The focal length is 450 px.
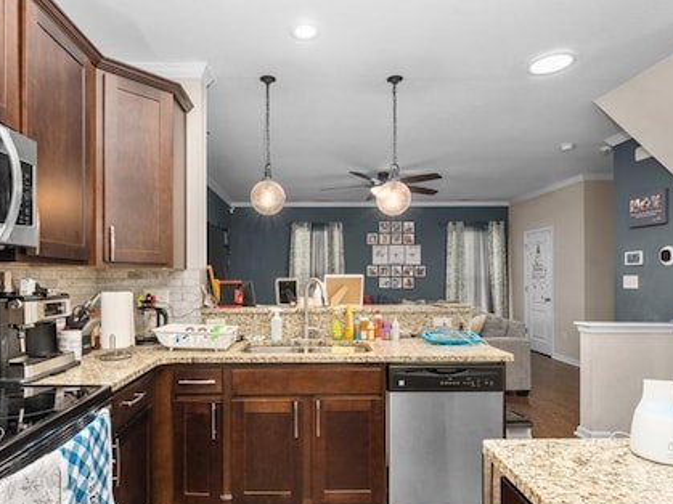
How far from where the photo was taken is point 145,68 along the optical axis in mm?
2964

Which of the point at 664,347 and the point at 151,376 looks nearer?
the point at 151,376

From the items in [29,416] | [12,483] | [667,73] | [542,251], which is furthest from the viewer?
[542,251]

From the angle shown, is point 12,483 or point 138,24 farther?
point 138,24

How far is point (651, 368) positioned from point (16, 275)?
166 inches

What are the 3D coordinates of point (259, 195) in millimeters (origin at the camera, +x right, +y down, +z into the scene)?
(-634, -451, 3624)

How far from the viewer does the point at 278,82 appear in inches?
130

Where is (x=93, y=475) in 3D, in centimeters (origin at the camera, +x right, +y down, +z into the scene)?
(-77, 71, 134)

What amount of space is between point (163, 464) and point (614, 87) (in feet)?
13.0

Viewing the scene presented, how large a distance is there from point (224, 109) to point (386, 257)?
17.1 feet

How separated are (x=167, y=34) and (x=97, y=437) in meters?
2.21

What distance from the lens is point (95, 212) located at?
2179 mm

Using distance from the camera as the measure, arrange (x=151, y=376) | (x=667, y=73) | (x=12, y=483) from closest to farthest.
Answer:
(x=12, y=483) → (x=151, y=376) → (x=667, y=73)

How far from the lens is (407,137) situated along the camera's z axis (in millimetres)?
4687

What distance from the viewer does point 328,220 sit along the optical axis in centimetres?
851

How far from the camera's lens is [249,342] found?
286 centimetres

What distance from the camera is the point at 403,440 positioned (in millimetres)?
2329

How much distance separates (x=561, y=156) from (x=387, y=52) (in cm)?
352

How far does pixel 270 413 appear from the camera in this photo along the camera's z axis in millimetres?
2310

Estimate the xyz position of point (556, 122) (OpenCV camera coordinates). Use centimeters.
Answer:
(200, -117, 435)

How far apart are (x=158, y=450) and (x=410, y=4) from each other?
2.62 m

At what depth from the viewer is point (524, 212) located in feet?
26.7

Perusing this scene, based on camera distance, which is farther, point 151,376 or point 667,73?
point 667,73
